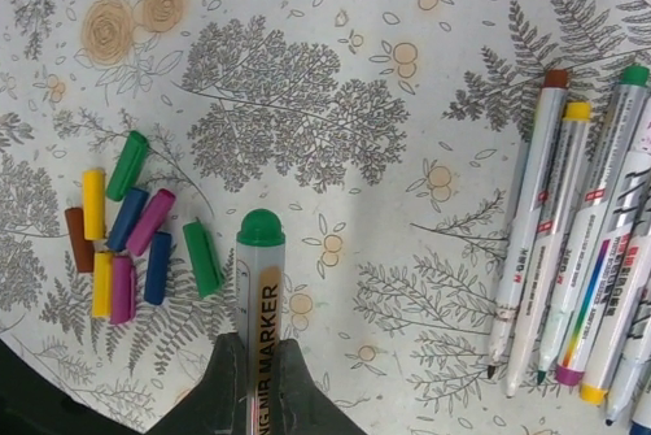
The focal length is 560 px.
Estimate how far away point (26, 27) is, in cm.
35.6
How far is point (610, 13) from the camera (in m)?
0.225
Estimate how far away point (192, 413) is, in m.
0.092
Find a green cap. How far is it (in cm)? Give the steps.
Location: (129, 165)
Endpoints: (115, 201), (141, 136)
Size in pixels = sqrt((141 - 115)^2 + (201 - 136)^2) = 70 px
Actual size: about 4.1 cm
Distance from the camera = focal length * actual size / size in pixels = 560 * 4.1 / 70 = 32.8 cm
